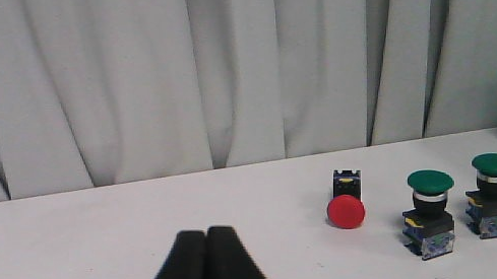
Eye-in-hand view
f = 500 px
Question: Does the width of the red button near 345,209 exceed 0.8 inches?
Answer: Yes

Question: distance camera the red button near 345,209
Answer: About 516 millimetres

